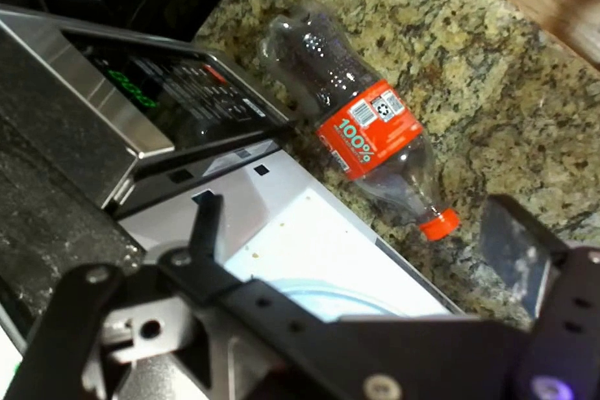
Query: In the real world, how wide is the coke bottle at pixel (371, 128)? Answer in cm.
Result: 7.1
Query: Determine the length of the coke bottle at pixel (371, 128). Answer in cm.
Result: 22.0
